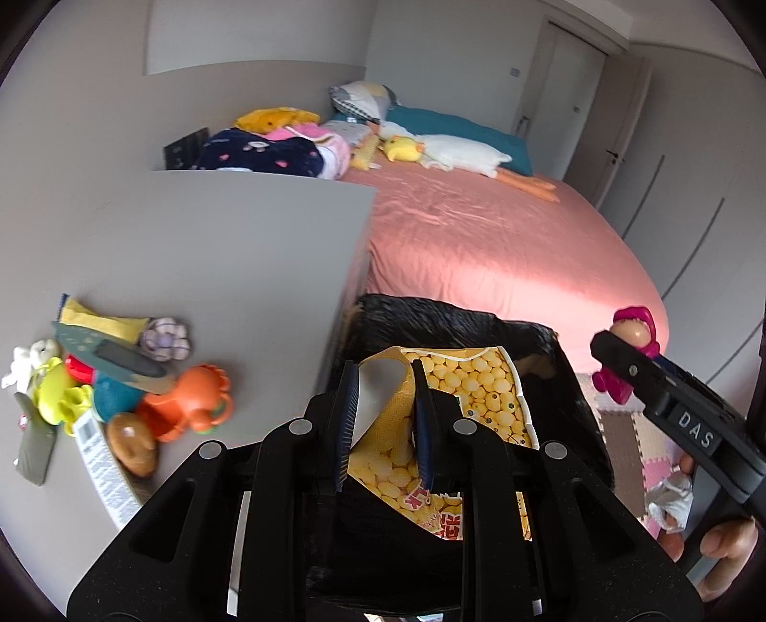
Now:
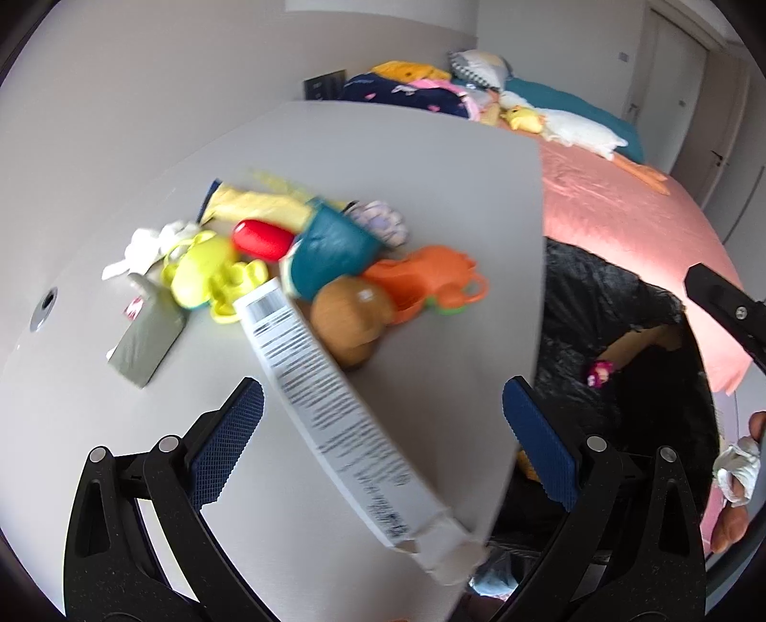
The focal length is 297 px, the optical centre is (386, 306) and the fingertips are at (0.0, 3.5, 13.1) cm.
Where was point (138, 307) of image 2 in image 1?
[25, 421]
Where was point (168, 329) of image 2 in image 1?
[44, 442]
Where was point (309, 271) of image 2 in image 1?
[103, 406]
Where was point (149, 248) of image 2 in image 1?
[24, 367]
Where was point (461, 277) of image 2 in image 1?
[208, 401]
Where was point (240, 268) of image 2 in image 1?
[78, 389]
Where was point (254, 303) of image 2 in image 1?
[82, 428]
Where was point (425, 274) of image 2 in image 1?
[181, 401]
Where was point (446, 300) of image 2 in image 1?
[193, 425]
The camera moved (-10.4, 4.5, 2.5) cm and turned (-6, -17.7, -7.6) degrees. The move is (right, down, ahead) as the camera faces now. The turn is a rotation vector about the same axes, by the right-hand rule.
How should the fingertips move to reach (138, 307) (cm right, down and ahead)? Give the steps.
In image 1: (25, 421)
Lens distortion: too large to triangulate
Depth ≈ 15.4 cm
Right of the camera ≈ -17.4 cm
Down from the camera ≈ 0.1 cm
From the fingertips = (right, down, depth) - fingertips = (-17.4, 0.1, 15.4) - (0.0, 3.5, 13.1) = (-17.4, -3.4, 2.3) cm
Would the fingertips close on that exact spot? no
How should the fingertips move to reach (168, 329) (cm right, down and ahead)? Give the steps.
In image 1: (44, 442)
Lens distortion: too large to triangulate
Depth ≈ 14.6 cm
Right of the camera ≈ -13.4 cm
Down from the camera ≈ 1.4 cm
From the fingertips = (right, down, depth) - fingertips = (-13.4, 1.4, 14.6) - (0.0, 3.5, 13.1) = (-13.4, -2.1, 1.5) cm
Would the fingertips close on that exact spot? no
